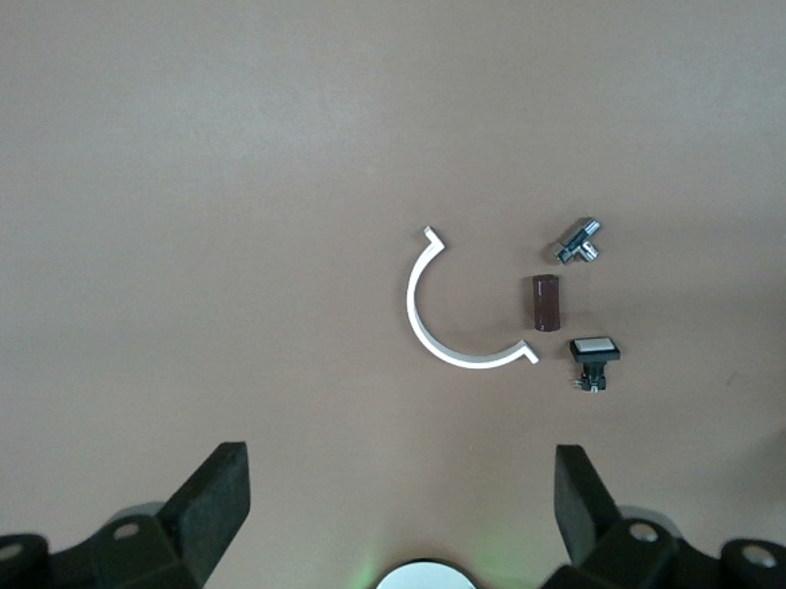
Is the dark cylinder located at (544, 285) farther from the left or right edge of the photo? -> left
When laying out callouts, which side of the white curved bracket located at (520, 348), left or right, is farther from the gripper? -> right
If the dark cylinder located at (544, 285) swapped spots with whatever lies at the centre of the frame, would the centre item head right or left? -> right
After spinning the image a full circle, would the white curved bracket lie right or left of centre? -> right
